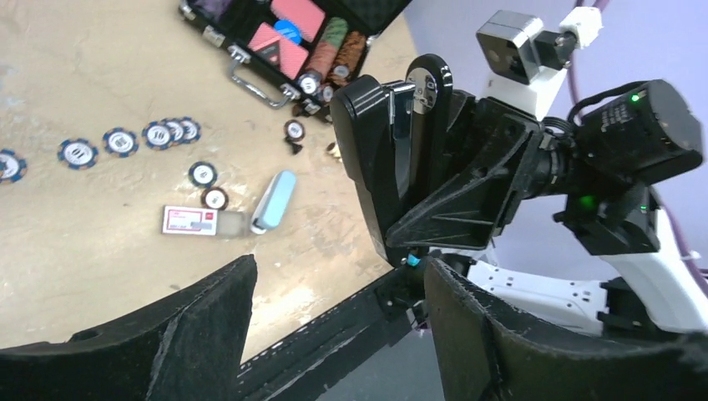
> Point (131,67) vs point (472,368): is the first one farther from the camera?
yes
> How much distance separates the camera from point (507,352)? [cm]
6.9 cm
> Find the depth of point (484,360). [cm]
8.0 cm
